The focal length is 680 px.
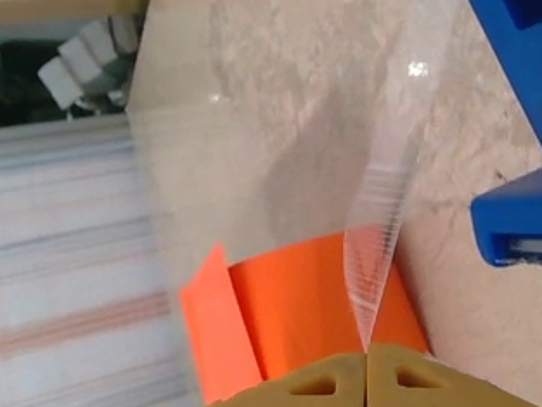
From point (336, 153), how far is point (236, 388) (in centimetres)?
11.9

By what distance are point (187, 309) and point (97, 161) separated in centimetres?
63.0

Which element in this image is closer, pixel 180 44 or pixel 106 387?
pixel 180 44

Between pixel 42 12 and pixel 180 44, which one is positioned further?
pixel 42 12

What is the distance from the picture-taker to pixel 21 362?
0.894m

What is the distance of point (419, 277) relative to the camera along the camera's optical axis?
286 mm

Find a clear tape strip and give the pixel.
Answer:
[397,156]

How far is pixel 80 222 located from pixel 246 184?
20.01 inches

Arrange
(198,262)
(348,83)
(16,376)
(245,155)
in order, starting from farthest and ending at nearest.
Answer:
(16,376) → (198,262) → (245,155) → (348,83)

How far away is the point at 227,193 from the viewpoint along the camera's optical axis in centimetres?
55.3

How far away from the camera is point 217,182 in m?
0.577

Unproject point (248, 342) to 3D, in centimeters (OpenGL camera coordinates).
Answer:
(-0.8, -5.2, -27.1)

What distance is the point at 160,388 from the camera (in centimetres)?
92.6

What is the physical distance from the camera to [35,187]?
0.943 metres

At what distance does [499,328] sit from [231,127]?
30.8cm

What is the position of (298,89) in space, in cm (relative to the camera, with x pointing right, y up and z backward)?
(1.6, 6.3, -37.1)

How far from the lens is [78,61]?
3.101 m

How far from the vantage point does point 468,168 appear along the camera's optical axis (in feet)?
0.779
